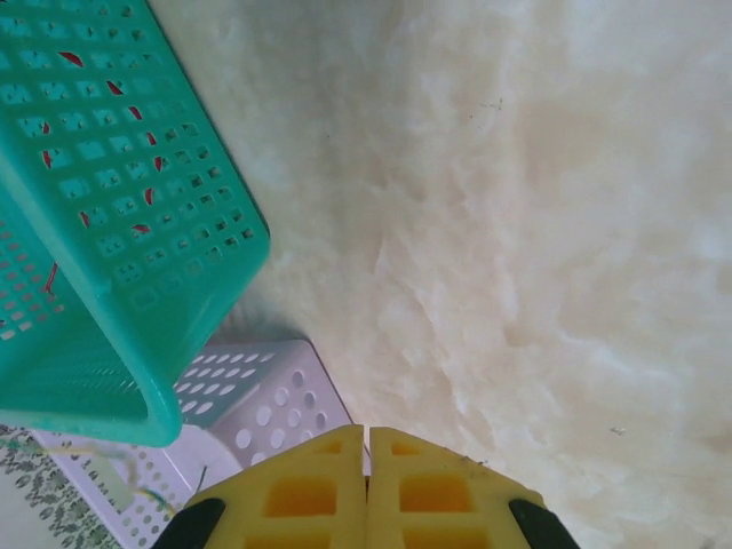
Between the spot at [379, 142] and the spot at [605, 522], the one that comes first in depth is the spot at [379, 142].
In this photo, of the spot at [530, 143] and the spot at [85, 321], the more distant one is the spot at [85, 321].
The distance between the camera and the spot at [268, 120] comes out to 8.0 in.
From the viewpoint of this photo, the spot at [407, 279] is 8.1 in away.
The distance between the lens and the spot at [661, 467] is 7.2 in.
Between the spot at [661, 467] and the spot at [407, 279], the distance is 5.2 in.
